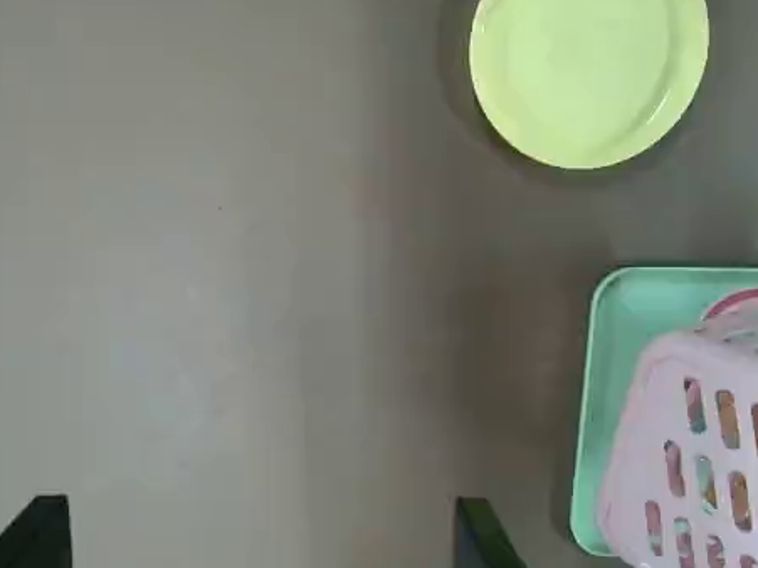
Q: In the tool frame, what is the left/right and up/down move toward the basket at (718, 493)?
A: Go 25.0 centimeters right and 9.2 centimeters down.
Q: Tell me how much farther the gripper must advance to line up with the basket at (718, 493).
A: 21.7 centimeters along the approach axis.
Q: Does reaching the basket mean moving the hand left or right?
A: Right, judging by the image.
